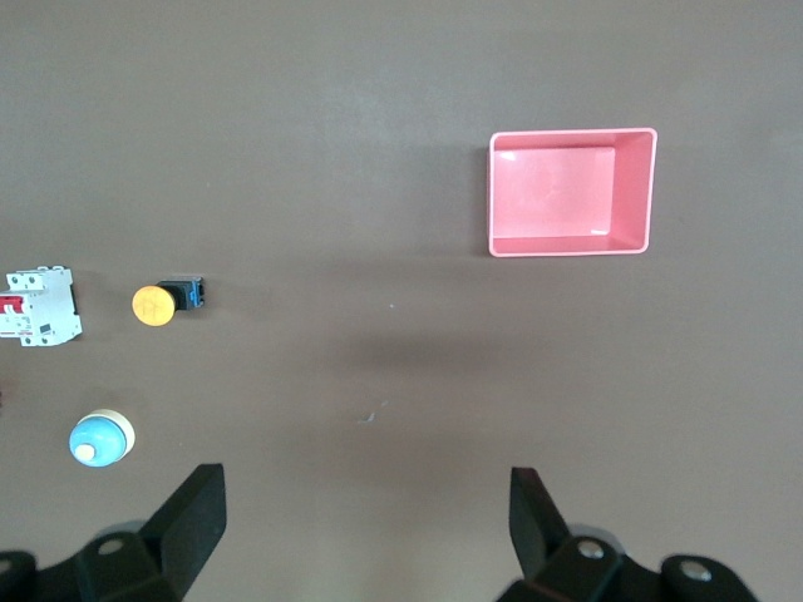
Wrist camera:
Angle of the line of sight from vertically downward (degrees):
13°
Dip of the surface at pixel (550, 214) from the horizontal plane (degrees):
1°
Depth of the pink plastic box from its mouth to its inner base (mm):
59 millimetres
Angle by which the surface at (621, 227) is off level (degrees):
83°
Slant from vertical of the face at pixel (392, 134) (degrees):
90°
